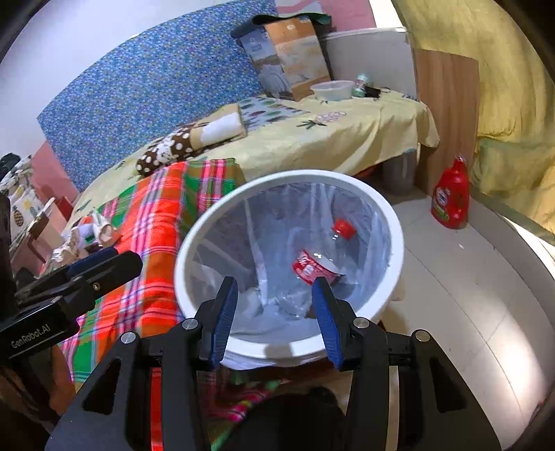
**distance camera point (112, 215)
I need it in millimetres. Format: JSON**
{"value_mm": 381}

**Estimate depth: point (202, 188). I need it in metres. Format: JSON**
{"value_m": 0.505}

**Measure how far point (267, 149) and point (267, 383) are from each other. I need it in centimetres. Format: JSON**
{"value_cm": 56.5}

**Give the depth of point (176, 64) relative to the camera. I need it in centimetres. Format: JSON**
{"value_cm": 96.5}

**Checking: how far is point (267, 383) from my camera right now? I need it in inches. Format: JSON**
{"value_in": 7.9}

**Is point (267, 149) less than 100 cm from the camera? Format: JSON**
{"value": true}

